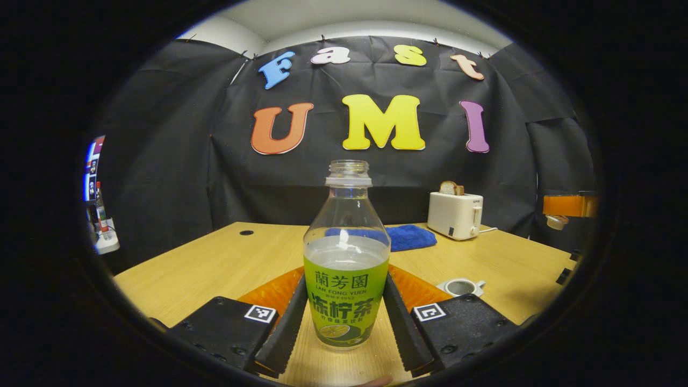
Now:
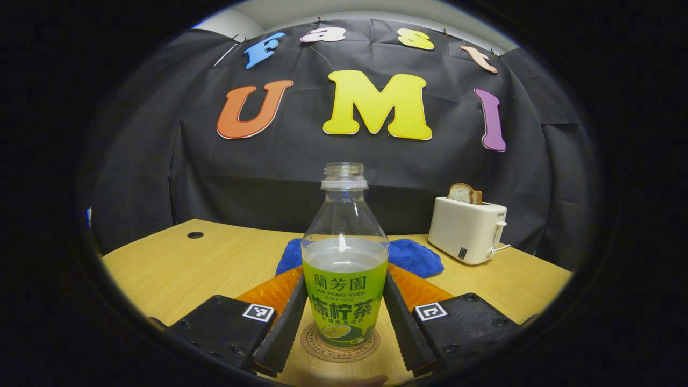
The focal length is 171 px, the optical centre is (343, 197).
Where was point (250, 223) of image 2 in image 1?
[289, 221]
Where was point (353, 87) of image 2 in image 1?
[363, 110]
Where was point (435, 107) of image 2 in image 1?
[427, 121]
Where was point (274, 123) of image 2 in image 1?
[304, 142]
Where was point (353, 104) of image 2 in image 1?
[364, 125]
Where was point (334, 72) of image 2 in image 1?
[346, 97]
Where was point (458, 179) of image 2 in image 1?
[446, 178]
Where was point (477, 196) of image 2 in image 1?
[459, 189]
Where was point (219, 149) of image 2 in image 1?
[257, 162]
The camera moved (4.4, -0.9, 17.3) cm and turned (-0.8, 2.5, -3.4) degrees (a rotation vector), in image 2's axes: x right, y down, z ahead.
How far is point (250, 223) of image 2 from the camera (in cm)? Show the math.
In image 1: (289, 221)
Lens distortion: too large to triangulate
Depth: about 49.4 cm
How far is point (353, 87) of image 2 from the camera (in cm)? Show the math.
In image 1: (363, 110)
Lens distortion: too large to triangulate
Depth: about 44.5 cm
